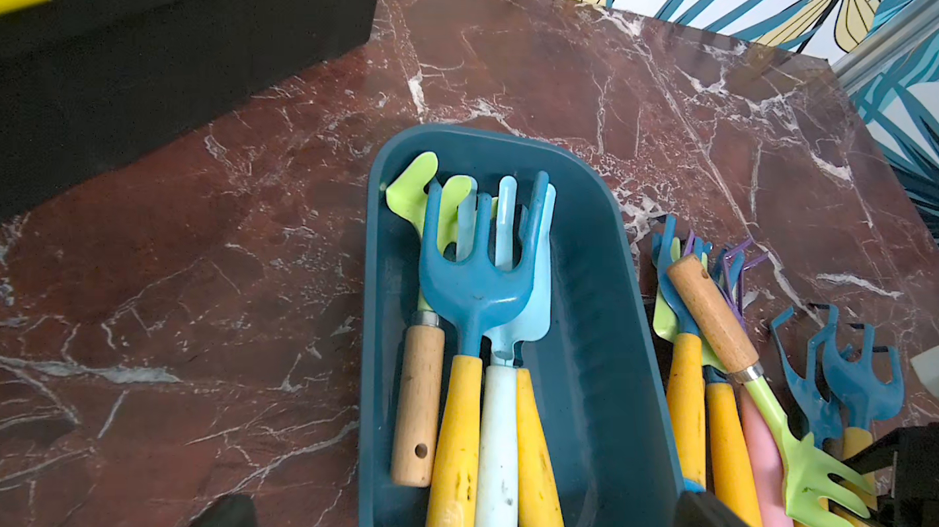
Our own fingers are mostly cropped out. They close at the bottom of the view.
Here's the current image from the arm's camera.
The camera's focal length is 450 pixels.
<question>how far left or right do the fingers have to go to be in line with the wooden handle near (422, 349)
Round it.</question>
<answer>1 in left</answer>
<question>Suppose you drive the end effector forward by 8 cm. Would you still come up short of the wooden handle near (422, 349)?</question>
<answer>yes</answer>
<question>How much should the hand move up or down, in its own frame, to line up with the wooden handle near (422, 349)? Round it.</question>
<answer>3 in down</answer>
